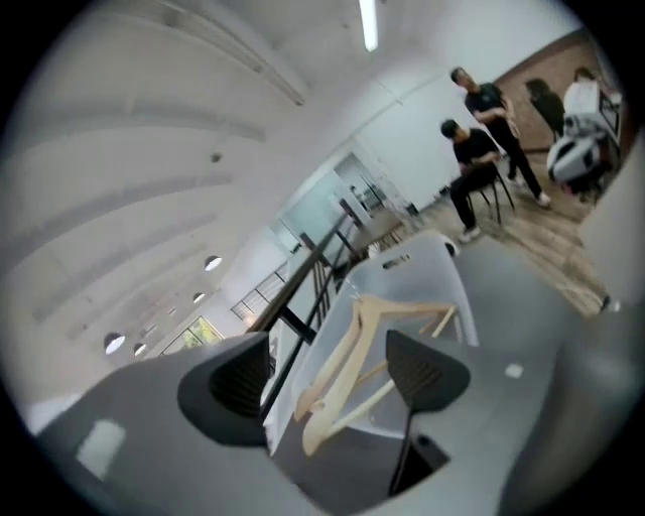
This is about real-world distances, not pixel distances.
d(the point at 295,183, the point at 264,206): 116 centimetres
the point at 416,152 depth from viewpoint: 257 centimetres
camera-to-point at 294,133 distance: 287 centimetres
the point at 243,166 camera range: 346 centimetres
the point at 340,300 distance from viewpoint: 42 centimetres
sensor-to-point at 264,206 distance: 396 centimetres
